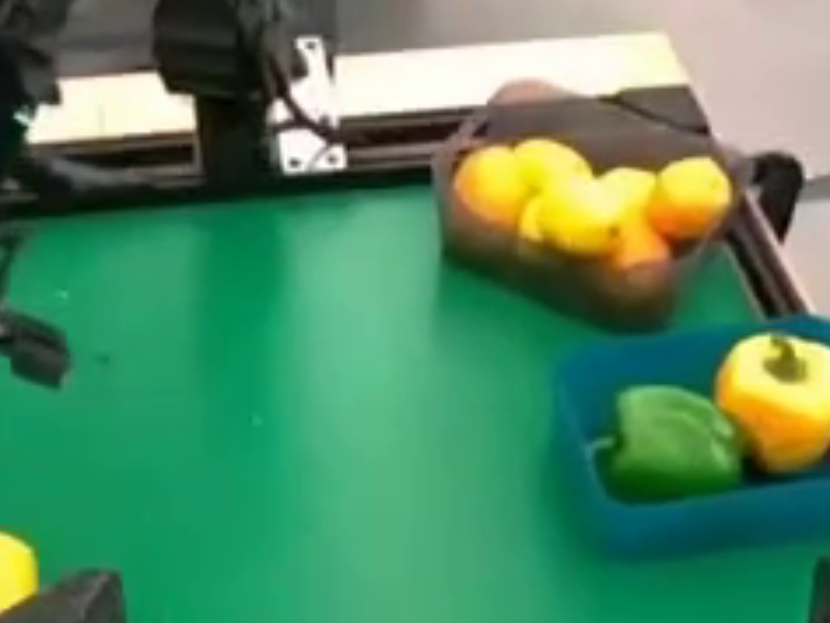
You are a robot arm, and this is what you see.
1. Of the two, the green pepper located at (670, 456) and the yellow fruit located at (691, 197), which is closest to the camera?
The green pepper is in front.
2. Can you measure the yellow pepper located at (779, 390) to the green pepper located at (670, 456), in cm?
About 8.1 centimeters apart.
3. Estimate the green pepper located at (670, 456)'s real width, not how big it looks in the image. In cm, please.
7.8 centimeters
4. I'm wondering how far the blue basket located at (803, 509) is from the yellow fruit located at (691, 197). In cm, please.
21.9 centimeters or so.
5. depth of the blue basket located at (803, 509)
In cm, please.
I'd say 64.8 centimeters.
